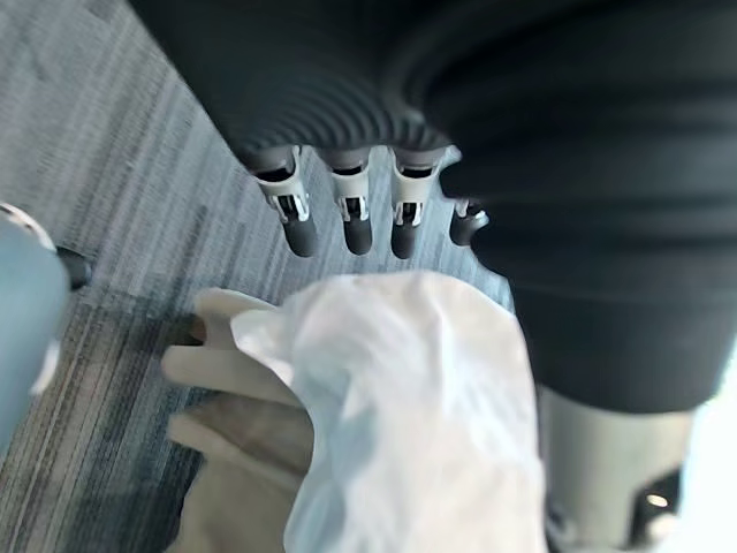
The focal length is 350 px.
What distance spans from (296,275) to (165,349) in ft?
0.807

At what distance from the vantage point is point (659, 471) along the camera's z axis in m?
0.061

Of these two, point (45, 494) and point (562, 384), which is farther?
point (45, 494)

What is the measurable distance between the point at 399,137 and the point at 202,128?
1.943 ft

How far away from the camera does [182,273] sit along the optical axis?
0.549 meters

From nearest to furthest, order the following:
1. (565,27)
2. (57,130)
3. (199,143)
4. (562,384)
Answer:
1. (565,27)
2. (562,384)
3. (57,130)
4. (199,143)

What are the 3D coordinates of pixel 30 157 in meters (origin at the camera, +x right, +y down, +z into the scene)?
(-0.437, -0.164, 0.436)

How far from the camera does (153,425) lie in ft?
1.775

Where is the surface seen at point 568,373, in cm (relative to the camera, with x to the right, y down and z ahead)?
(3.5, 1.6, 6.4)

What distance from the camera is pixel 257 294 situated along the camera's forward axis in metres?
0.622

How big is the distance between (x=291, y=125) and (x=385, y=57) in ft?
0.092

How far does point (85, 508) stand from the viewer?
493 mm

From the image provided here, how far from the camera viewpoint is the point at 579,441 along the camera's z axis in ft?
0.214

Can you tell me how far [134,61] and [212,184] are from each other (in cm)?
18.7

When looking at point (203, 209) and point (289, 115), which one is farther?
point (203, 209)

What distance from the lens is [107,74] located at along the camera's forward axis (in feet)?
1.565

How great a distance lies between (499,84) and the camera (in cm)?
5.1

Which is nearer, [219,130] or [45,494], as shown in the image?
[219,130]

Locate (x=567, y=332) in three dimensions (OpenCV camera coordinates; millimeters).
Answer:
(33, 8, 61)

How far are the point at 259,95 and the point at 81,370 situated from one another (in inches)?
23.09

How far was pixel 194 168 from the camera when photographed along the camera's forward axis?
54.7cm

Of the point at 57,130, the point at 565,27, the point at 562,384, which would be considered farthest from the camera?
the point at 57,130

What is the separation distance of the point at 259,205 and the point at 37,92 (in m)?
0.304
